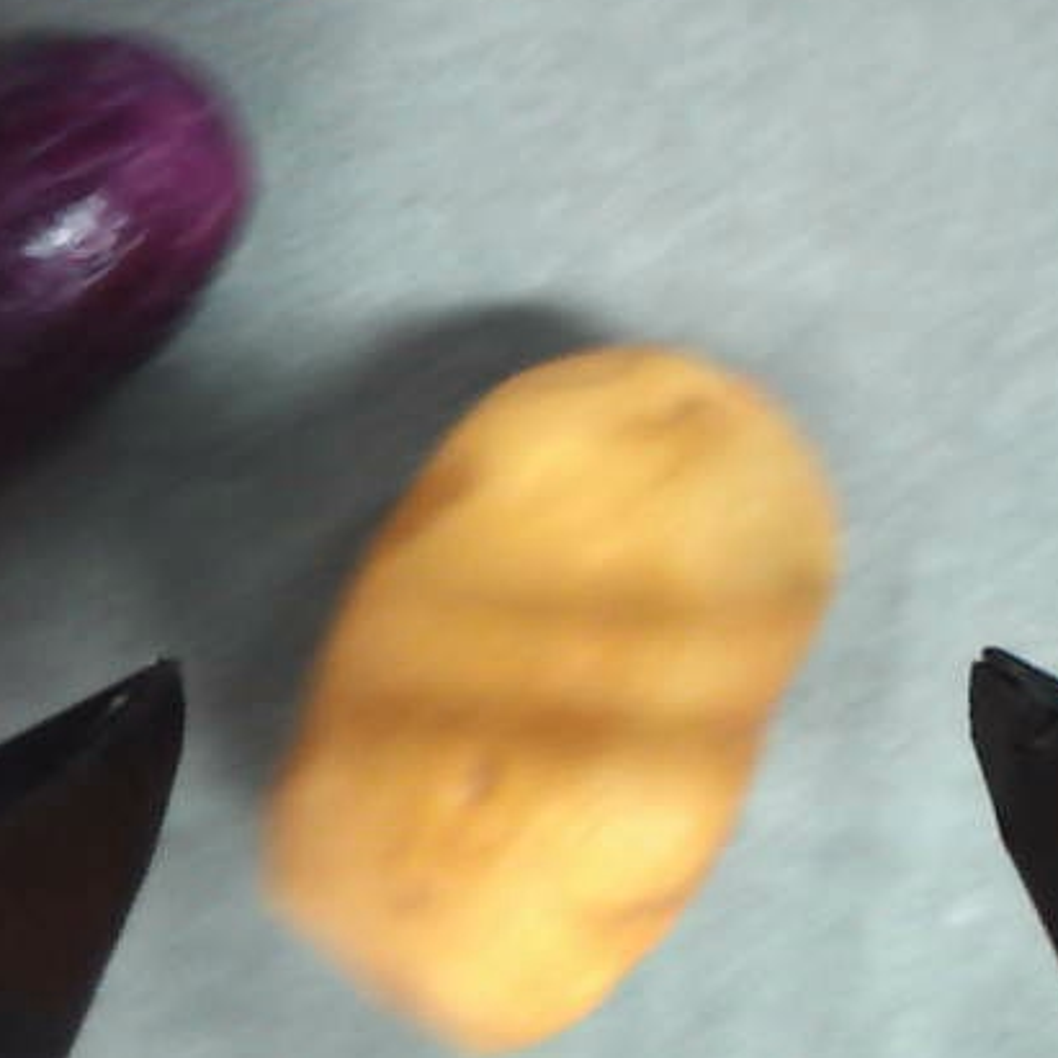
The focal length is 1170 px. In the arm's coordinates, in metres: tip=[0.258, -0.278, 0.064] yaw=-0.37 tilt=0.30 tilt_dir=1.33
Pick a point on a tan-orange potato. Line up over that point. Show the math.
Tan-orange potato: at (557, 678)
Going straight down, the gripper lands at: (580, 693)
Gap right in the picture ≈ -0.003 m
Gap up in the picture ≈ 0.002 m
Picture right, in the arm's axes = (cos(yaw), sin(yaw)) = (cos(-0.37), sin(-0.37)) = (0.932, -0.362)
Picture up, in the arm's axes = (-sin(yaw), cos(yaw)) = (0.362, 0.932)
Move = gap right × picture right + gap up × picture up = -0.003 × (0.932, -0.362) + 0.002 × (0.362, 0.932) = (-0.002, 0.003) m
Target = tip + move = (0.258, -0.278) + (-0.002, 0.003) = (0.256, -0.275) m
Distance to move = √((-0.002)² + 0.003²) = 0.004 m
Lined up already (within 0.02 m)? 0.004 < 0.02, so yes
